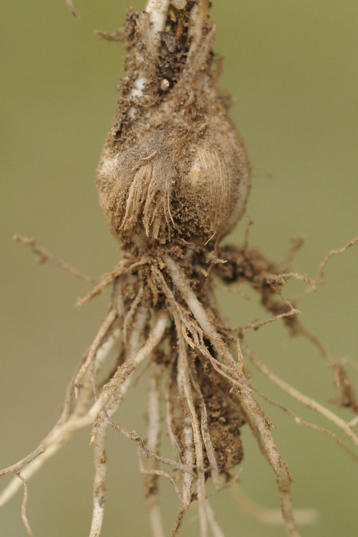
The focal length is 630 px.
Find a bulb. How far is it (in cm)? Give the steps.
Location: (172, 141)
Edges: (172, 7), (176, 238)
Span in the image = √((176 - 172)² + (238 - 7)²) = 231 px
True span ≈ 2.4 cm
Distance from the camera = focal length · true span / span in the image = 630 · 2.4 / 231 = 6.5 cm
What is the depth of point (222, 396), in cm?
6.9
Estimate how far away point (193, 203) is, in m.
0.065
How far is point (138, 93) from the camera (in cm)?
6.6
